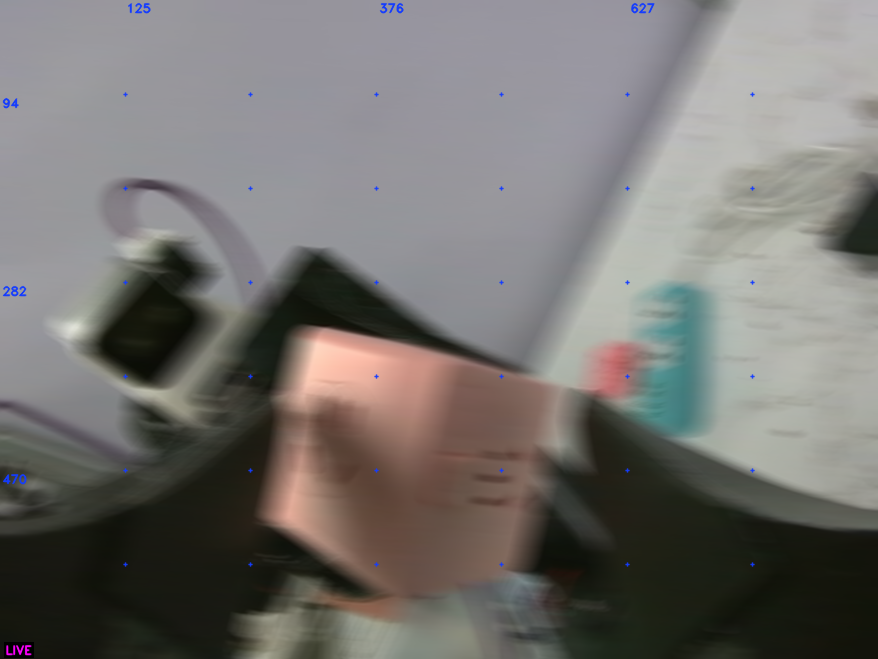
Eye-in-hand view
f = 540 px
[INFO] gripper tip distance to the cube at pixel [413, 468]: 2.6 centimeters.
